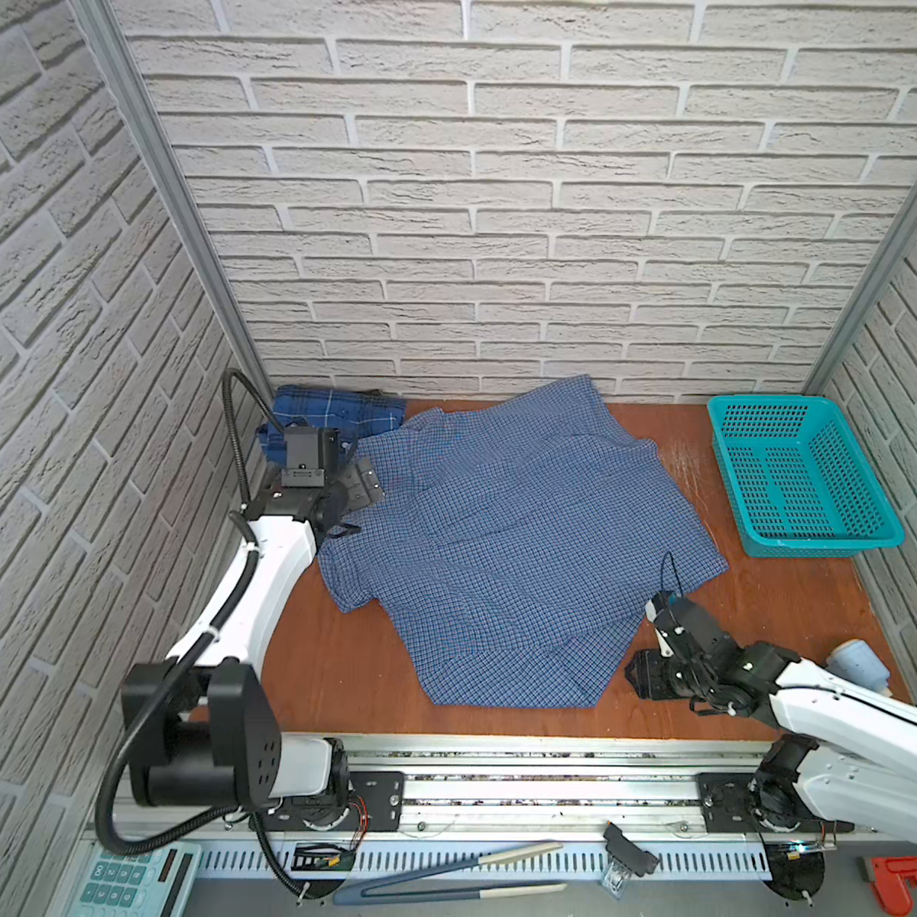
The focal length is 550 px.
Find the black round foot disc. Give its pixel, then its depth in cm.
(795, 876), 71.7 cm
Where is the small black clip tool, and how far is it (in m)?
(642, 862), 0.705 m
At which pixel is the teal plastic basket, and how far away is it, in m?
(797, 482), 1.127 m
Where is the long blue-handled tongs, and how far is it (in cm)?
(358, 895), 67.7 cm
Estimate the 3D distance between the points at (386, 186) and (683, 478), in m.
0.77
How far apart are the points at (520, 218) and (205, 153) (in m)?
0.50
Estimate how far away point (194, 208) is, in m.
0.92
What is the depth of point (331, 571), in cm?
97.0
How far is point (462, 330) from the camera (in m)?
1.13
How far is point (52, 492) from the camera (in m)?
0.66
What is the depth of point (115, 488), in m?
0.77
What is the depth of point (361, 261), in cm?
101.7
